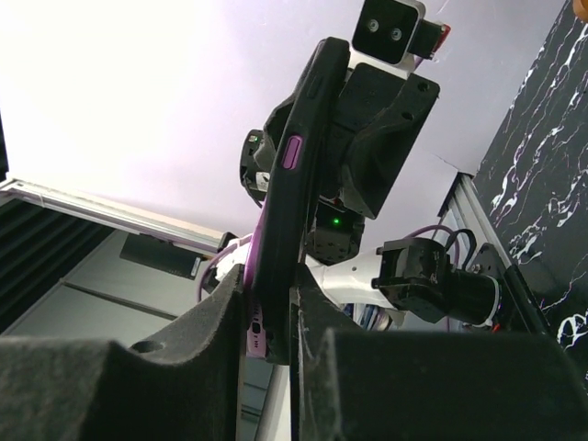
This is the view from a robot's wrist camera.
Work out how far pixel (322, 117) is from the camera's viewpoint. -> 15.4 cm
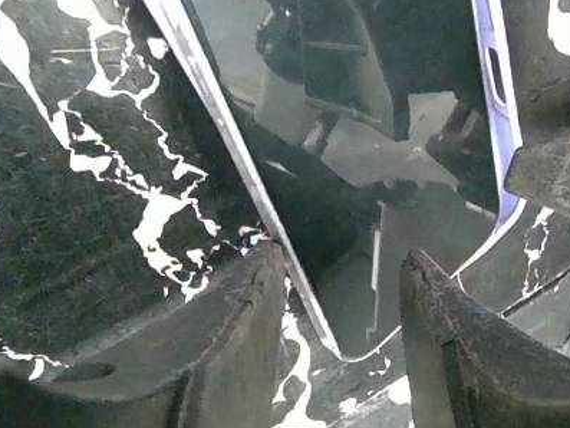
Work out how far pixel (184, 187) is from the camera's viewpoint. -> 14.8 cm
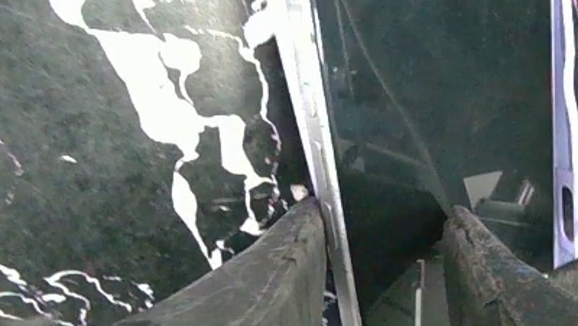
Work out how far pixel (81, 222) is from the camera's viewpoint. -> 14.1 cm
